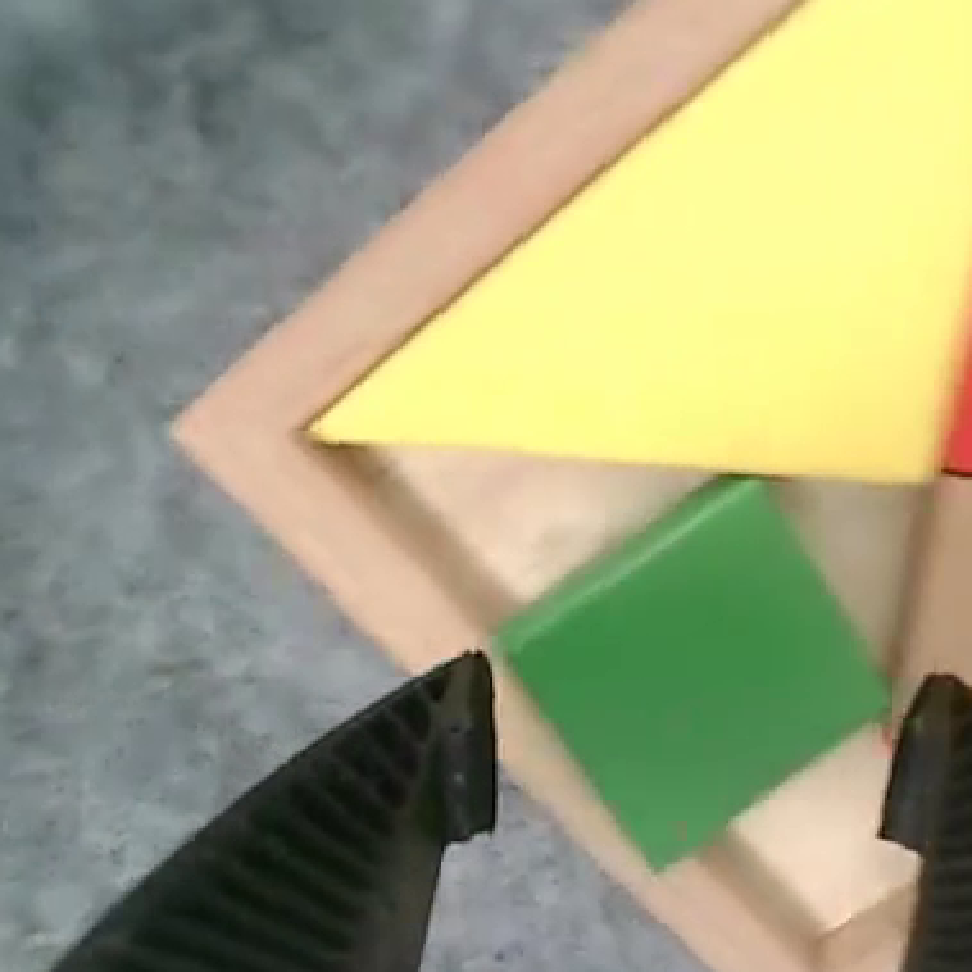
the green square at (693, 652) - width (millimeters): 37
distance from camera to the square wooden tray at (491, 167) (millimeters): 119
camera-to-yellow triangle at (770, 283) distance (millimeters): 123
